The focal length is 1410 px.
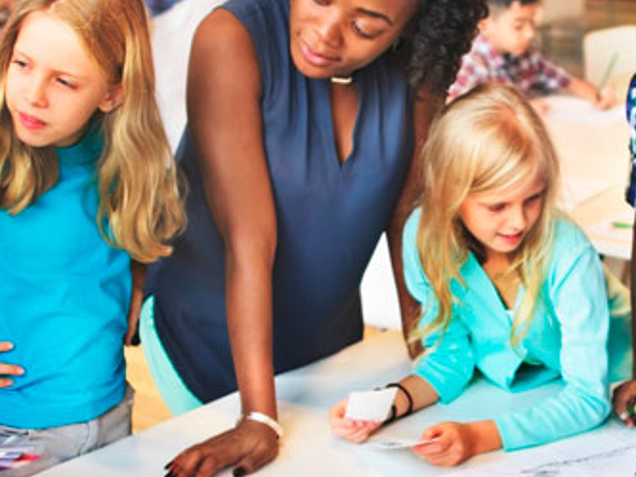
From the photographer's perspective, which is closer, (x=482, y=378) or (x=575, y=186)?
(x=482, y=378)

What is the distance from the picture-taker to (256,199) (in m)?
1.88

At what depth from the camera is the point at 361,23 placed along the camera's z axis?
1789 mm

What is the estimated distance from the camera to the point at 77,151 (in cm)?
184

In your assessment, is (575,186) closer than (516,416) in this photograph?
No

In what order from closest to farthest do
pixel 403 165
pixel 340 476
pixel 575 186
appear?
1. pixel 340 476
2. pixel 403 165
3. pixel 575 186

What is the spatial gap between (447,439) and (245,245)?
39 cm

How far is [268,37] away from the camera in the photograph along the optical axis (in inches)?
73.8

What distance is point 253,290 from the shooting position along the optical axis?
6.10ft

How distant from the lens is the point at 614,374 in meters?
2.00

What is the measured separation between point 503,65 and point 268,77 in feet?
7.51

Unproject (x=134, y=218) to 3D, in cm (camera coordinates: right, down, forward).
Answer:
(-23, -2, 183)

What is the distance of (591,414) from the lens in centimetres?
179

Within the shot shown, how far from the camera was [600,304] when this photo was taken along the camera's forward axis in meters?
1.86

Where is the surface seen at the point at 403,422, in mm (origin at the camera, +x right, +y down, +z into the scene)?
(112, 240, 1832)

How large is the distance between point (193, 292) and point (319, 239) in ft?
0.68

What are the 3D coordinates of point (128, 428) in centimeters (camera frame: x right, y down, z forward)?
(-26, 27, 199)

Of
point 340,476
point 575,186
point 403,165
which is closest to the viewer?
point 340,476

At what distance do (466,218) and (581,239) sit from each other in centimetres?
16

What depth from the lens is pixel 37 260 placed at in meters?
1.83

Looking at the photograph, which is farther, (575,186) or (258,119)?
(575,186)

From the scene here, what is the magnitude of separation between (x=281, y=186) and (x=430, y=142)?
208 millimetres

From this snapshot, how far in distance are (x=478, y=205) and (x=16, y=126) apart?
1.92ft
